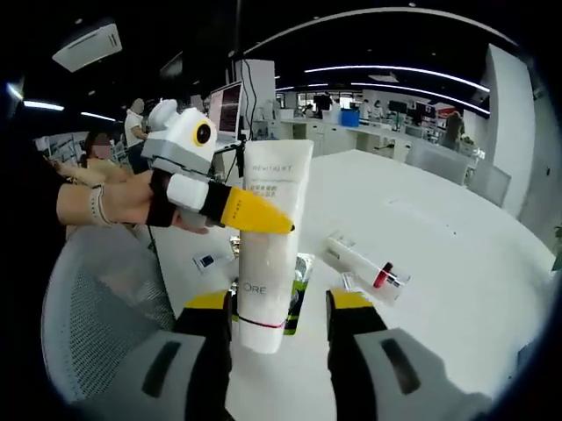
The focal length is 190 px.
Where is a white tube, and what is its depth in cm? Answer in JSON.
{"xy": [276, 166], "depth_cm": 13.4}
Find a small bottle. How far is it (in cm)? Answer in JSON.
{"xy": [383, 281], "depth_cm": 23.4}
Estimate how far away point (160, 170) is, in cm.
13.6
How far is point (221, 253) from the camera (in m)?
0.341
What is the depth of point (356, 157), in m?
0.924
